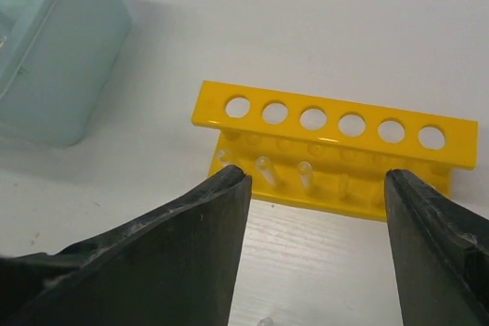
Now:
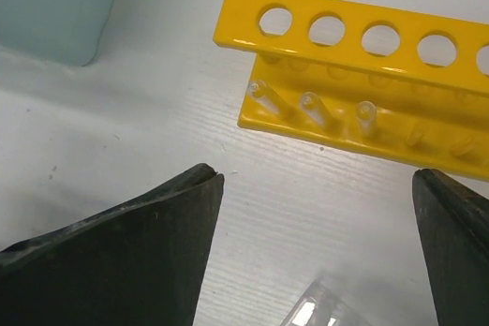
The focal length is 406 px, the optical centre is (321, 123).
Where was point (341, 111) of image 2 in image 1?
[287, 175]
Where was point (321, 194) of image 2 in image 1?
[273, 242]
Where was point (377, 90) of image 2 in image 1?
[314, 157]
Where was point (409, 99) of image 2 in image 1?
[339, 163]
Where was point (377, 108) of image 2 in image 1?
[314, 170]
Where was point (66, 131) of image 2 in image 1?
[51, 201]
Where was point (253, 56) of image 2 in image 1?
[218, 134]
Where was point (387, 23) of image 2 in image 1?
[317, 107]
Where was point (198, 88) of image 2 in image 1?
[170, 161]
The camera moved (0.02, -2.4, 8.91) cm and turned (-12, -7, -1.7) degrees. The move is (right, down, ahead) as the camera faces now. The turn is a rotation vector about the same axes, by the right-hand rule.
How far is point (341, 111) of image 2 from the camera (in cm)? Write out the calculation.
In image 1: (287, 175)
Lens distortion: small
Without the rotation = (287, 175) rotated by (12, 7, 1.7) degrees = (337, 89)
Parallax in y = 89 − 111 = -22 px
Pixels from centre = 89 − 123 = -34 px
Depth = (focal length × move down − pixels from centre × move ahead) ÷ parallax = (406 × (-2.4) − (-34) × 8.91) ÷ (-22) = (-974.4 − (-302.94)) ÷ (-22) = -671.46 ÷ (-22) = 30.5 cm
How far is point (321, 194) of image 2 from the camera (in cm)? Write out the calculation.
In image 1: (273, 242)
Lens distortion: small
Without the rotation = (273, 242) rotated by (12, 7, 1.7) degrees = (322, 153)
Parallax in y = 153 − 194 = -41 px
Pixels from centre = 153 − 123 = 30 px
Depth = (focal length × move down − pixels from centre × move ahead) ÷ parallax = (406 × (-2.4) − 30 × 8.91) ÷ (-41) = (-974.4 − 267.3) ÷ (-41) = -1241.7 ÷ (-41) = 30.3 cm
